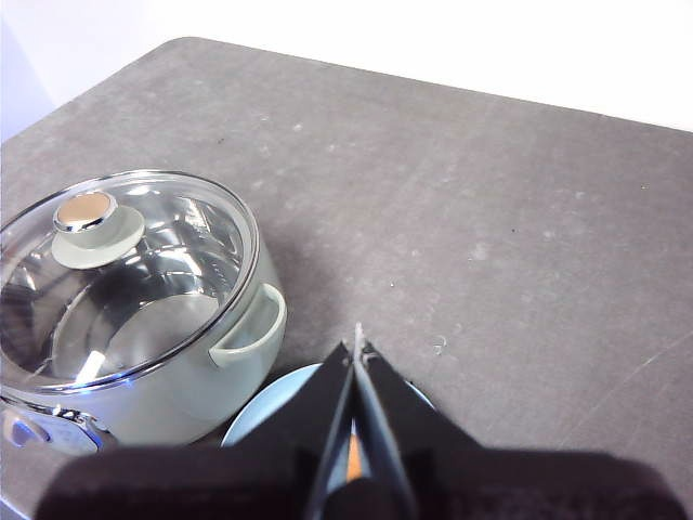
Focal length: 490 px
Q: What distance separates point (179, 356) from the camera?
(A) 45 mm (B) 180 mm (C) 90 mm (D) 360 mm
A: (D)
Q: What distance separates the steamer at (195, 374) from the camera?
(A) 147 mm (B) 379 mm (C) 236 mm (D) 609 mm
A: (B)
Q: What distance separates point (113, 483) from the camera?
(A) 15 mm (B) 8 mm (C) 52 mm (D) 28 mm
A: (C)
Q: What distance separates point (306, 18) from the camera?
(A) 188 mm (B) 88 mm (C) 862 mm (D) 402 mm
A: (C)
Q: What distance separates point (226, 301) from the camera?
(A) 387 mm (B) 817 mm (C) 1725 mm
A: (A)
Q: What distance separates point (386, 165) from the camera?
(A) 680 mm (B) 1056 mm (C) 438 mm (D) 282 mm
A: (A)
